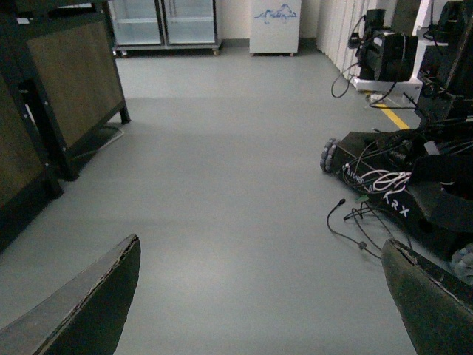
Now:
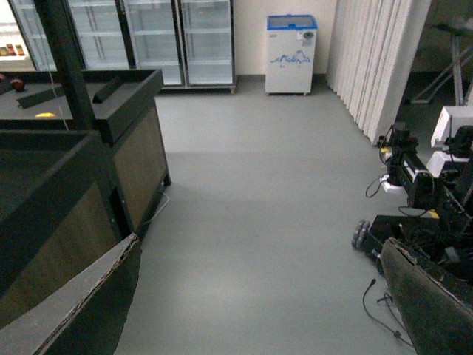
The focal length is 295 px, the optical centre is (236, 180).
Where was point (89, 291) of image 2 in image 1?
on the gripper
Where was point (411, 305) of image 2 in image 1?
on the gripper
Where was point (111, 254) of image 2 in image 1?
on the gripper
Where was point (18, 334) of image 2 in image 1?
on the gripper
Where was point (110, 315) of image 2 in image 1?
on the gripper
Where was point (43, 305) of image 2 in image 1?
on the gripper
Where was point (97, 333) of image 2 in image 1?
on the gripper
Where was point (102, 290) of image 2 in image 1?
on the gripper
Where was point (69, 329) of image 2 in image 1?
on the gripper
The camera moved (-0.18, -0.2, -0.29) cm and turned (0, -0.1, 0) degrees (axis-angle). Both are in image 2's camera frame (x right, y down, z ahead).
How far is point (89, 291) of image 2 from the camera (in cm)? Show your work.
In image 1: it moves with the camera, so can't triangulate
Estimated depth ≈ 7.1 cm
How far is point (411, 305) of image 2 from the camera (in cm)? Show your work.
In image 1: it moves with the camera, so can't triangulate
Estimated depth ≈ 8.5 cm
